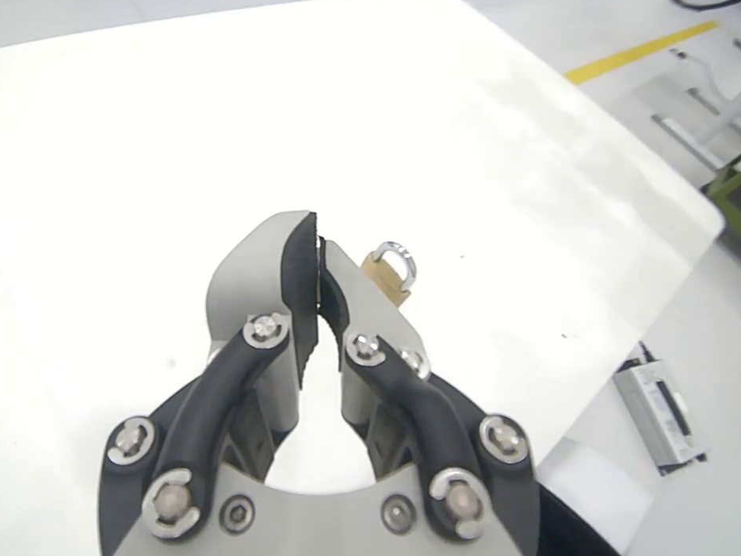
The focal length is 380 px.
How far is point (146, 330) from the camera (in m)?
0.257
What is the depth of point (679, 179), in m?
0.497
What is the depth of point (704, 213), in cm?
47.0
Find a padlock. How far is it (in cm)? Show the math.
Pixel: (391, 274)
Edge pixels: (374, 250), (411, 288)
Span in pixels = √((411 − 374)² + (288 − 250)²) = 53 px
Actual span ≈ 3.9 cm
Distance from the camera = focal length × actual span / span in pixels = 380 × 3.9 / 53 = 28.0 cm
